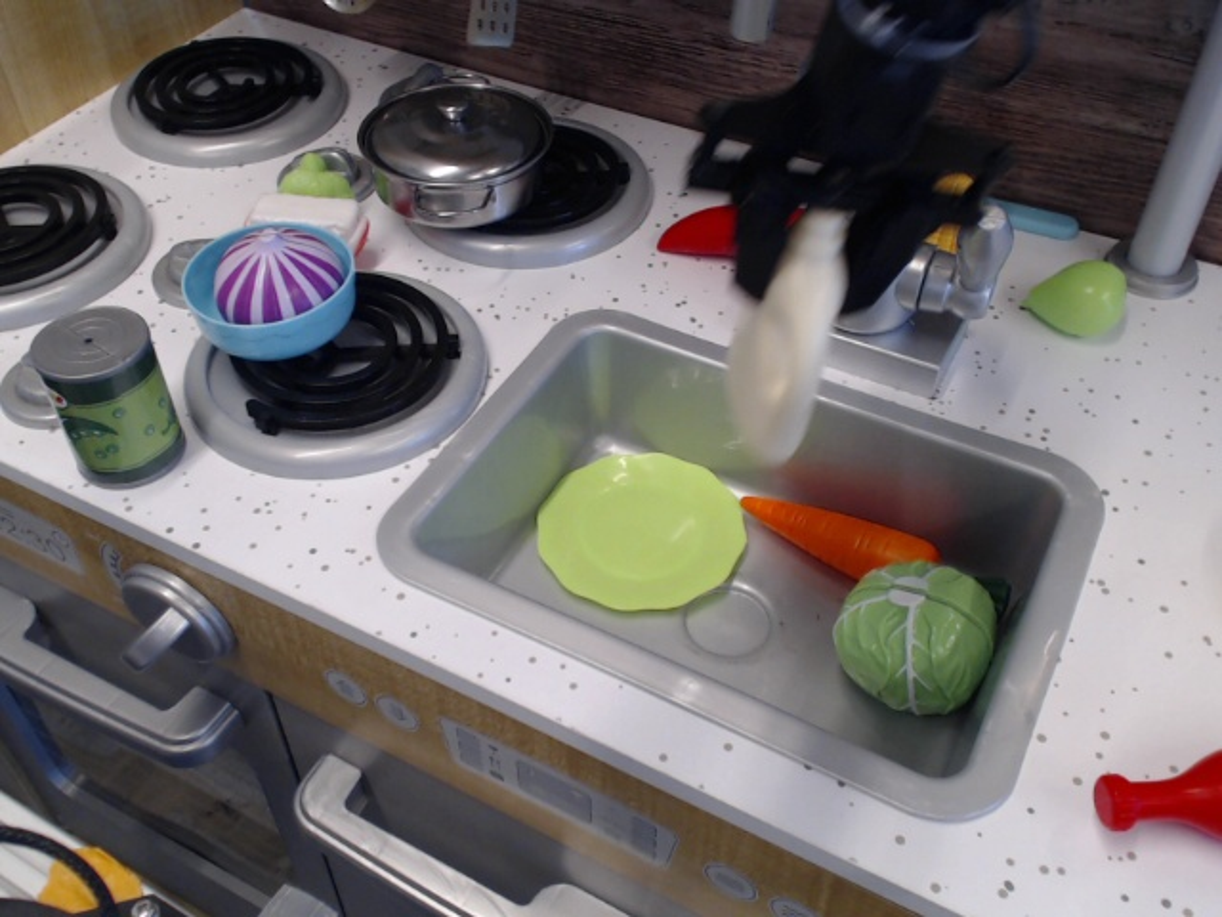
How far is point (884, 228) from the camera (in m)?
0.390
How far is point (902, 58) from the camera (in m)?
0.326
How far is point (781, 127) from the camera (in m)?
0.367
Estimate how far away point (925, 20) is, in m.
0.320
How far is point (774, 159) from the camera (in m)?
0.374
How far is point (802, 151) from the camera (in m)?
0.363
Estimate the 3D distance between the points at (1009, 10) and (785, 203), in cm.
8.6
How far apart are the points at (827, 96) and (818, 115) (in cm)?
0.9
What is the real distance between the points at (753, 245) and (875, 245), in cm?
4.4
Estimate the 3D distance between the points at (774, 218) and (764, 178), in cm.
1.4
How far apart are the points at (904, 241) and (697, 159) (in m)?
0.074
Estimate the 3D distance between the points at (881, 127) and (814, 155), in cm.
2.2
